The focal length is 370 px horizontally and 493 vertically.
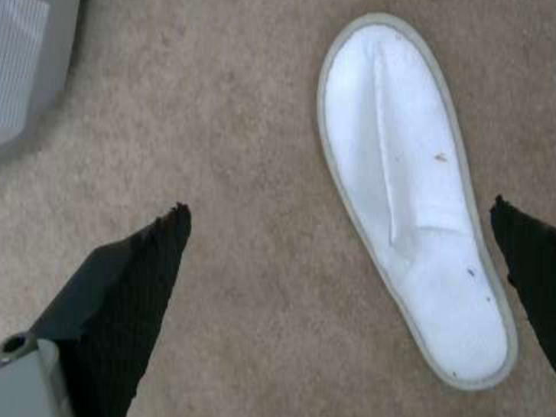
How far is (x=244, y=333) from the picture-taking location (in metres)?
0.43

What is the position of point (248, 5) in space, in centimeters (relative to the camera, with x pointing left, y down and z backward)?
(2.6, -13.9, -34.5)

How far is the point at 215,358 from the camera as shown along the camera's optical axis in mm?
459

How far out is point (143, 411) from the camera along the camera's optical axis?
1.751 feet

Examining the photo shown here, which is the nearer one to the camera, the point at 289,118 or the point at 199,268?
the point at 289,118

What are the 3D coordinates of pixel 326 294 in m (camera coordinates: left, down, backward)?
(-0.051, 0.067, -0.379)

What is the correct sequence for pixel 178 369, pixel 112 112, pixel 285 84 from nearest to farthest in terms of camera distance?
pixel 285 84 < pixel 112 112 < pixel 178 369

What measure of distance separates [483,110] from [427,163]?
54 millimetres

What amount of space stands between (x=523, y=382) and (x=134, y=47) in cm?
45.7

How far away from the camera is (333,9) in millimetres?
314

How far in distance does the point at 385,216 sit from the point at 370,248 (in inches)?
1.58

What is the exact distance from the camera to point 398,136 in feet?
0.92

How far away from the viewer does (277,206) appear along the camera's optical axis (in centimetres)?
37.9

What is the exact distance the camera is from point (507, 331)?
29.9 centimetres

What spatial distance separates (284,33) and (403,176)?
5.75 inches

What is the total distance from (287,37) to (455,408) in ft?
1.02

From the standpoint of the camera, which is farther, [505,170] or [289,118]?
[289,118]

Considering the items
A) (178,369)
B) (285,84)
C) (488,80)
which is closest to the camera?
(488,80)

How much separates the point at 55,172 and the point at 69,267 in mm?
98

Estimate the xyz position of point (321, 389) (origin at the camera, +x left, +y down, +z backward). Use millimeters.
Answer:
(-50, 152, -406)

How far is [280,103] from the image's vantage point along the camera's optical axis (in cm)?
35.4

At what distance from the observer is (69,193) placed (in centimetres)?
49.2
